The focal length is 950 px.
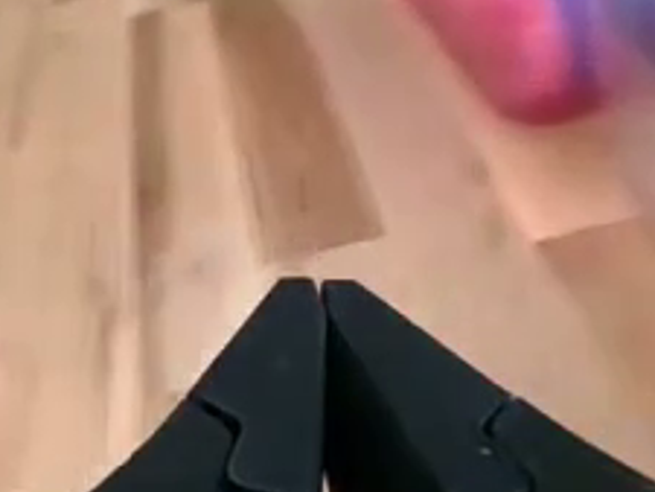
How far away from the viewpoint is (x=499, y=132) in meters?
0.377

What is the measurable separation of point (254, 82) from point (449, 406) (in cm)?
36.9

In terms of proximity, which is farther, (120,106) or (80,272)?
(120,106)

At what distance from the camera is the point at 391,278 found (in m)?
0.320

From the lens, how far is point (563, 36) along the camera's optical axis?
347 millimetres

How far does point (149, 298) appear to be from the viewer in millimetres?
326

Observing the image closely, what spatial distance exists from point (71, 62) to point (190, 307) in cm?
21.0

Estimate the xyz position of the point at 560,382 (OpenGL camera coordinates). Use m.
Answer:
(0.066, -0.038, -0.282)

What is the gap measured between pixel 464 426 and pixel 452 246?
10.28 inches

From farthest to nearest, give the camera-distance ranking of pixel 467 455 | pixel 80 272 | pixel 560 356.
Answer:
pixel 80 272, pixel 560 356, pixel 467 455

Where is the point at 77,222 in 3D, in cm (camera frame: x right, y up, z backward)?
(-9.9, 0.9, -36.5)

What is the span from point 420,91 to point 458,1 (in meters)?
0.042

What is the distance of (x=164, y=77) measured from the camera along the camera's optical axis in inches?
17.62

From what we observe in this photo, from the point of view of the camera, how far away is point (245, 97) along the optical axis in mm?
422

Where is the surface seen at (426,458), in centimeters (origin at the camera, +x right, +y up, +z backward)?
(0.7, -1.4, -6.7)

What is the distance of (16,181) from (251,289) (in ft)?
0.438

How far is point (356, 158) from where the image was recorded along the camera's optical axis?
37.5 centimetres

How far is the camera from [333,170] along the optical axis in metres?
0.370

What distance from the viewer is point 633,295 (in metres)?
0.304

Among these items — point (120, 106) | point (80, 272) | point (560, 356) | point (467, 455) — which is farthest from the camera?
point (120, 106)

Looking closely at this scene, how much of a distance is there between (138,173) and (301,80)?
0.298ft

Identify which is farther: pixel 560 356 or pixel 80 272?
pixel 80 272

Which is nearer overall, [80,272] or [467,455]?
[467,455]
